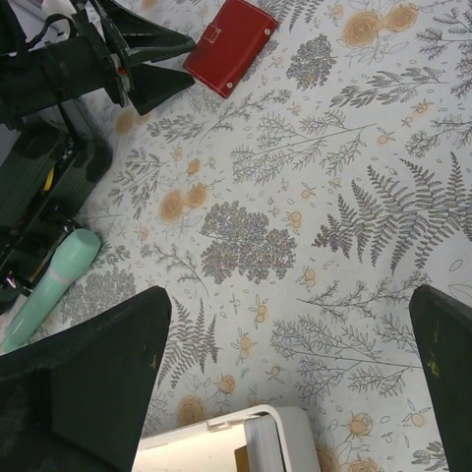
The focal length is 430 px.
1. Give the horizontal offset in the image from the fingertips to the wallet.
About 0.059 m to the left.
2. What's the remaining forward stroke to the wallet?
0.415 m.
